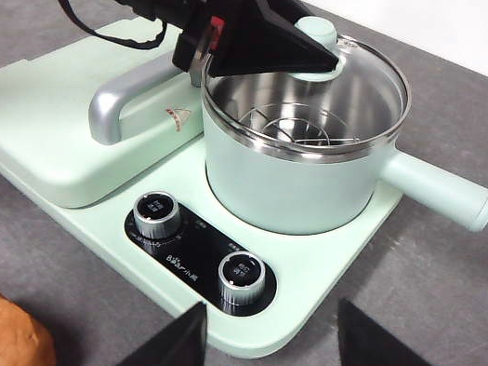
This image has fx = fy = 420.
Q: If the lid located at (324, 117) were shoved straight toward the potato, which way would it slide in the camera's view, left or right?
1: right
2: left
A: 2
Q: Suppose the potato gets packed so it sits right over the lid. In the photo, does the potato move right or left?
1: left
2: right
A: 2
